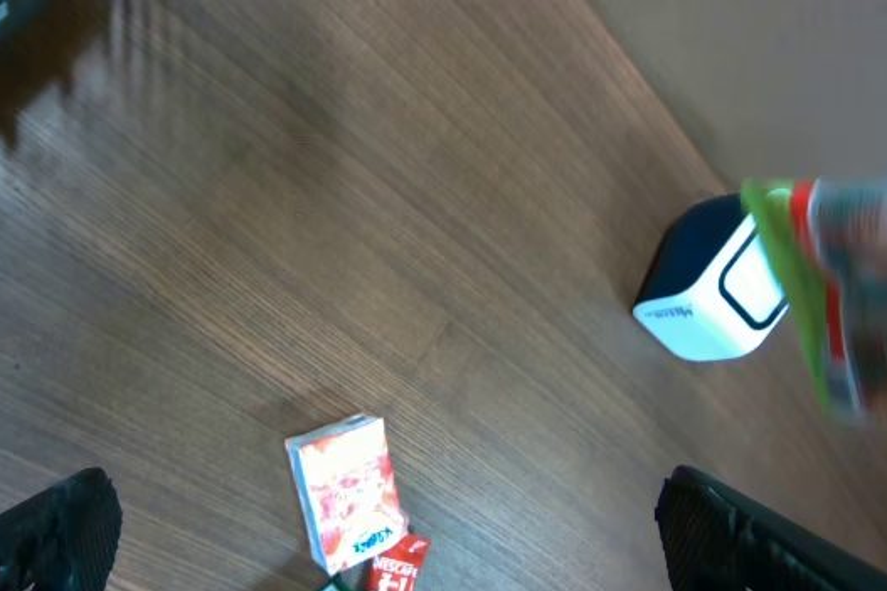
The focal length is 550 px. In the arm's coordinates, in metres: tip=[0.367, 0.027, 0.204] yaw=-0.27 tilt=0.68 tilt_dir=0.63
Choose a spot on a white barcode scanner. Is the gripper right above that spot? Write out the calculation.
White barcode scanner: at (711, 305)
Going straight down, the gripper lands at: (203, 388)
Offset right in the image ≈ 0.340 m
Offset up in the image ≈ 0.054 m
Image right, in the arm's axes = (cos(yaw), sin(yaw)) = (cos(-0.27), sin(-0.27)) = (0.964, -0.267)
Image up, in the arm's axes = (-sin(yaw), cos(yaw)) = (0.267, 0.964)
Move = offset right × image right + offset up × image up = 0.340 × (0.964, -0.267) + 0.054 × (0.267, 0.964) = (0.342, -0.039) m
Goal = tip + move = (0.367, 0.027) + (0.342, -0.039) = (0.709, -0.012) m
Length of the move = √(0.342² + (-0.039)²) = 0.344 m
Lined up (within 0.02 m)? 0.344 ≥ 0.02, so no
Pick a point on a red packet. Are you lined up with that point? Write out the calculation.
Red packet: at (396, 566)
Going straight down, the gripper lands at: (203, 388)
Offset right in the image ≈ 0.115 m
Offset up in the image ≈ -0.112 m
Image right, in the arm's axes = (cos(yaw), sin(yaw)) = (cos(-0.27), sin(-0.27)) = (0.964, -0.267)
Image up, in the arm's axes = (-sin(yaw), cos(yaw)) = (0.267, 0.964)
Move = offset right × image right + offset up × image up = 0.115 × (0.964, -0.267) + (-0.112) × (0.267, 0.964) = (0.081, -0.139) m
Goal = tip + move = (0.367, 0.027) + (0.081, -0.139) = (0.448, -0.112) m
Length of the move = √(0.081² + (-0.139)²) = 0.161 m
Lined up (within 0.02 m)? 0.161 ≥ 0.02, so no
